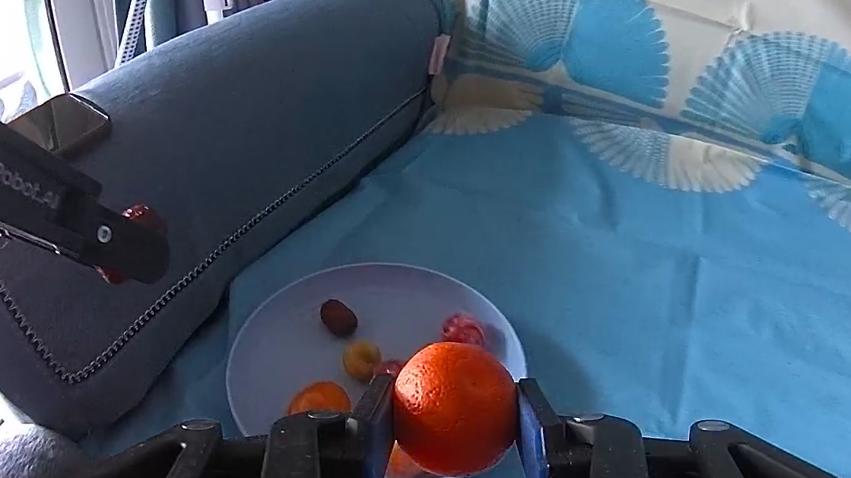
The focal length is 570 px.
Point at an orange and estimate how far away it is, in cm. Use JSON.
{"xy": [455, 397], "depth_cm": 12.2}
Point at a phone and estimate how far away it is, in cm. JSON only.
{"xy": [67, 123], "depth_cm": 32.4}
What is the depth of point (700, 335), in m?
0.43
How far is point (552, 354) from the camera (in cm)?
41.7
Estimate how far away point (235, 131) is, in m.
0.43
